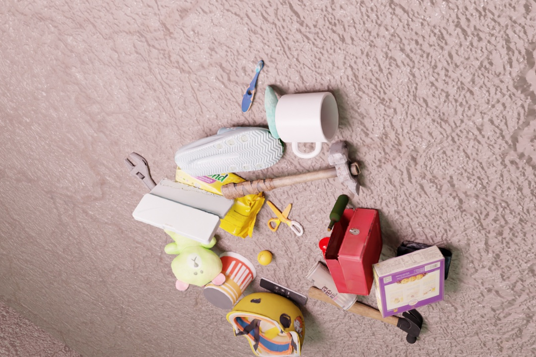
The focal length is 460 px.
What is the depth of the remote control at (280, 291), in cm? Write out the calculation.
Opposite edges: (259, 281), (306, 301)
True size across the view ≈ 15.1 cm
Apparent size = √((306 − 259)² + (301 − 281)²) = 51 px
Distance from the camera = focal length × true size ÷ apparent size = 460 × 15.1 ÷ 51 = 136.2 cm
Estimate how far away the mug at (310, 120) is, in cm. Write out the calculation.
Opposite edges: (306, 92), (306, 158)
True size across the view ≈ 12.3 cm
Apparent size = 158 − 92 = 66 px
Distance from the camera = focal length × true size ÷ apparent size = 460 × 12.3 ÷ 66 = 85.7 cm
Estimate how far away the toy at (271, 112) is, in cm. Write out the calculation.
Opposite edges: (270, 86), (272, 136)
True size across the view ≈ 9.7 cm
Apparent size = √((272 − 270)² + (136 − 86)²) = 50 px
Distance from the camera = focal length × true size ÷ apparent size = 460 × 9.7 ÷ 50 = 89.2 cm
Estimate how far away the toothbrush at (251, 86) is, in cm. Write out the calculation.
Opposite edges: (259, 60), (243, 112)
True size across the view ≈ 10.9 cm
Apparent size = √((259 − 243)² + (112 − 60)²) = 54 px
Distance from the camera = focal length × true size ÷ apparent size = 460 × 10.9 ÷ 54 = 92.9 cm
